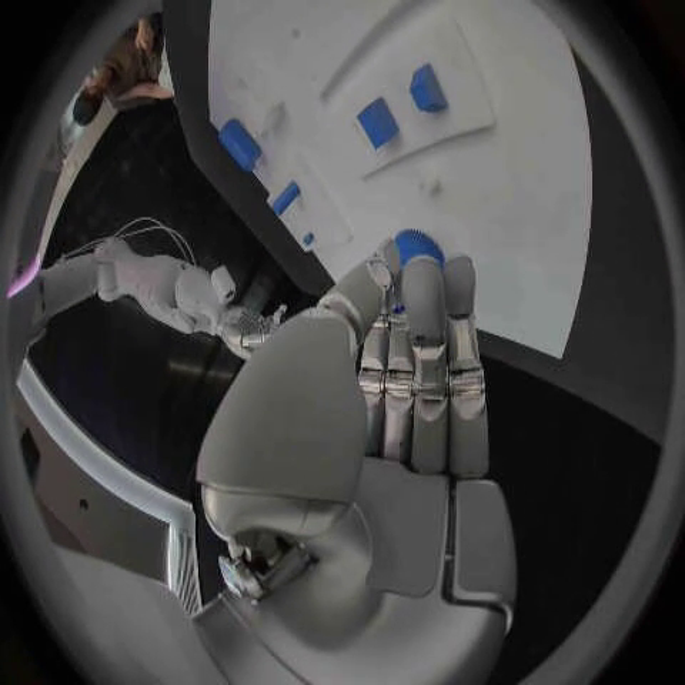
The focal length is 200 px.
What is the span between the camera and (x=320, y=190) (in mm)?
195

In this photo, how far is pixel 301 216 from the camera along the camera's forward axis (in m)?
0.258

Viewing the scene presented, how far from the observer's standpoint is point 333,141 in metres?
0.135

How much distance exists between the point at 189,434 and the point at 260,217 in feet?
4.856

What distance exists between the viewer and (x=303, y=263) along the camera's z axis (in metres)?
0.511

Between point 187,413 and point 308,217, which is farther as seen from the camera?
point 187,413

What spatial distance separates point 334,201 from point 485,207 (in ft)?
0.531

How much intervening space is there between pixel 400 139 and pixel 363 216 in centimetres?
10.0

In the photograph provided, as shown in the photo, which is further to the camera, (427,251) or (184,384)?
(184,384)

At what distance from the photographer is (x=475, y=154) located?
0.079 meters

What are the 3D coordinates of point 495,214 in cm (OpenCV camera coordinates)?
(10.0, -6.9, 9.6)

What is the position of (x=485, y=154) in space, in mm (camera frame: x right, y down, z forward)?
(81, -88, 74)

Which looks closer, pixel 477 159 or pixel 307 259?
pixel 477 159

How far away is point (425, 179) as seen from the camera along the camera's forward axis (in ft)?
0.362

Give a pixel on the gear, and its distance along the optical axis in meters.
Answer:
(417, 247), 0.159 meters

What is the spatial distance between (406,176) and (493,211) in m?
0.068

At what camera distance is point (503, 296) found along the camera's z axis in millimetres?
136

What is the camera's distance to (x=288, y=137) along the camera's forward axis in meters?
0.160
